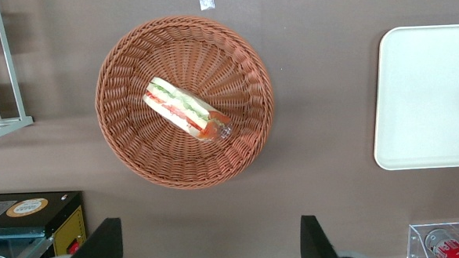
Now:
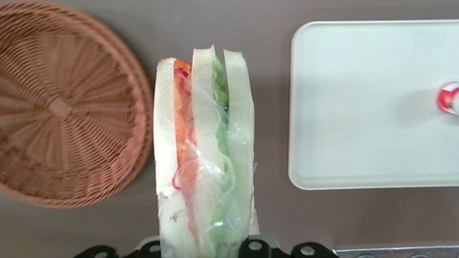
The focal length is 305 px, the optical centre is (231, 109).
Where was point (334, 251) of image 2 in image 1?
[411, 226]
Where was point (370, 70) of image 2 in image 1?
[443, 66]
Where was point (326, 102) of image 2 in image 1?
[406, 94]
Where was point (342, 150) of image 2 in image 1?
[419, 135]
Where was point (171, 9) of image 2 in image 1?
[280, 20]
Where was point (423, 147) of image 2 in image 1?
out of view
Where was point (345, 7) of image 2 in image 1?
[422, 15]
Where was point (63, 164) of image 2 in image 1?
[183, 153]
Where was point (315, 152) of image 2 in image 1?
[396, 137]
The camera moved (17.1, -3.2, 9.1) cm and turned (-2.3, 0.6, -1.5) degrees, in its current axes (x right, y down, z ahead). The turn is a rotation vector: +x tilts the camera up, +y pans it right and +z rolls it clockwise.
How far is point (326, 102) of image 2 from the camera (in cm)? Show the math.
Match in image 1: (406, 94)
Lens distortion: small
Without the rotation = (406, 94) rotated by (2.3, -0.6, 1.5) degrees = (403, 86)
Parallax in x = 403 − 326 = 77 px
Pixels from centre = 403 − 231 = 172 px
Depth = (focal length × move right − pixels from centre × move ahead) / parallax = (305 × 17.1 − 172 × 9.1) / 77 = (5215.5 − 1565.2) / 77 = 3650.3 / 77 = 47.4 cm
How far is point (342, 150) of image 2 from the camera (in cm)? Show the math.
Match in image 1: (419, 135)
Lens distortion: small
Without the rotation = (419, 135) rotated by (2.3, -0.6, 1.5) degrees = (414, 127)
Parallax in x = 414 − 342 = 72 px
Pixels from centre = 414 − 231 = 183 px
Depth = (focal length × move right − pixels from centre × move ahead) / parallax = (305 × 17.1 − 183 × 9.1) / 72 = (5215.5 − 1665.3) / 72 = 3550.2 / 72 = 49.3 cm
